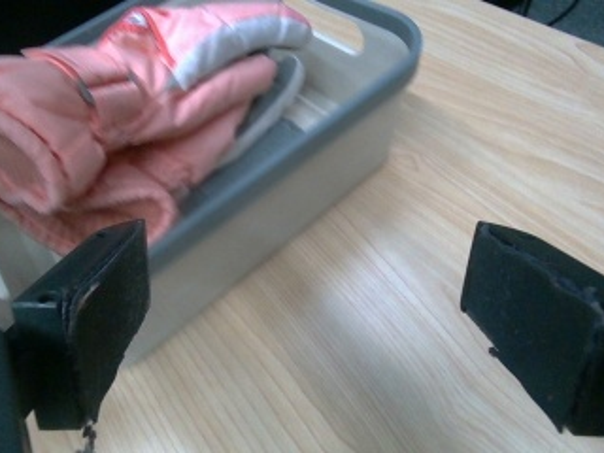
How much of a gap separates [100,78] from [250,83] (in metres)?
0.087

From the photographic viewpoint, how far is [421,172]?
0.949 ft

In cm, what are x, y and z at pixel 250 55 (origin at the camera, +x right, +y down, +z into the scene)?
(-3.0, -9.7, 23.1)

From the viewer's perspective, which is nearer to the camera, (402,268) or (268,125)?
(402,268)

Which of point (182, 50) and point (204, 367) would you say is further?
point (204, 367)

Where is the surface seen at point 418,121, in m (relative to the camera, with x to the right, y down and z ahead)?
(0.086, -0.079, 0.315)

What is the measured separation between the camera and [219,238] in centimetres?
20.0

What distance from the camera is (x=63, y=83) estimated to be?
0.154 m

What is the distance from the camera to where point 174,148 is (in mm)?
216

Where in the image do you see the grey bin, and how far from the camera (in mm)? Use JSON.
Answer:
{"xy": [310, 178], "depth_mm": 226}

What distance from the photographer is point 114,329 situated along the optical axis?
73 mm

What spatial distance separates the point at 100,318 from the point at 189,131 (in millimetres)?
168

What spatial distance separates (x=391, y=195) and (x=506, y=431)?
0.146m

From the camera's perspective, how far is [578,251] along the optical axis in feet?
0.817

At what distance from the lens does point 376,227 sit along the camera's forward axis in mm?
268

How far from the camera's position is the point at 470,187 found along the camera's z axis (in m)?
0.279

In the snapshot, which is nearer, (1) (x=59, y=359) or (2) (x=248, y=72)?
(1) (x=59, y=359)

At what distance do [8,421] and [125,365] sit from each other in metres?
0.201

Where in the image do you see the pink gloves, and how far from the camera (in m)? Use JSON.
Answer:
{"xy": [129, 104], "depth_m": 0.174}
